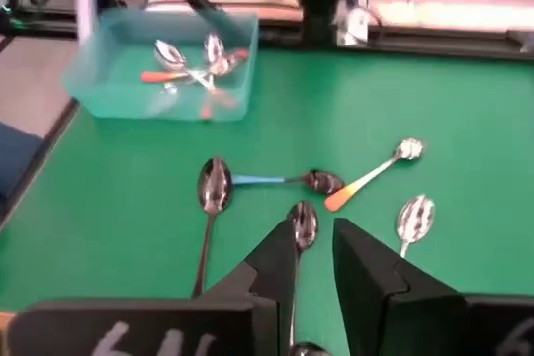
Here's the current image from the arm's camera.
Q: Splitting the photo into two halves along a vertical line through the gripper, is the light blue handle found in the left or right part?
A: Left.
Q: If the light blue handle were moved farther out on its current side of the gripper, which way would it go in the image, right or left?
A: Left.
